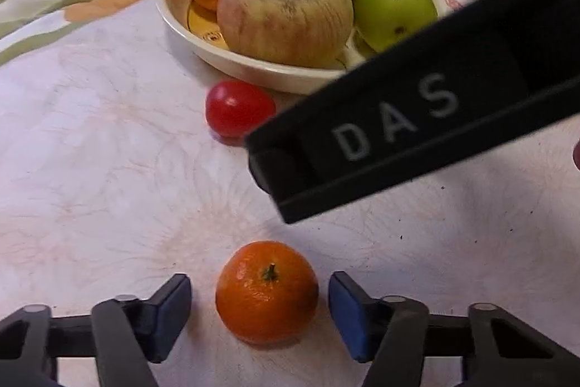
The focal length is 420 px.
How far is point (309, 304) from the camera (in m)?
0.15
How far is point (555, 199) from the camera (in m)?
0.21
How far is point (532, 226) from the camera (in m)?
0.19
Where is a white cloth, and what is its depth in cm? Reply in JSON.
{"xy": [44, 165], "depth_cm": 20.3}
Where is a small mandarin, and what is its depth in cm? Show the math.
Position in the image: (266, 291)
Edge pixels: (242, 341), (292, 248)
Apparent span = sqrt((292 - 242)**2 + (341 - 248)**2) = 106 px
Physical span ~ 3.9 cm
Distance from the camera = focal length * physical span / apparent span = 420 * 3.9 / 106 = 15.5 cm
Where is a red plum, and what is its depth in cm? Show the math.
Position in the image: (240, 107)
Edge pixels: (209, 125), (259, 89)
Apparent span = sqrt((259 - 209)**2 + (125 - 89)**2) = 62 px
Physical span ~ 3.2 cm
Distance from the camera = focal length * physical span / apparent span = 420 * 3.2 / 62 = 21.7 cm
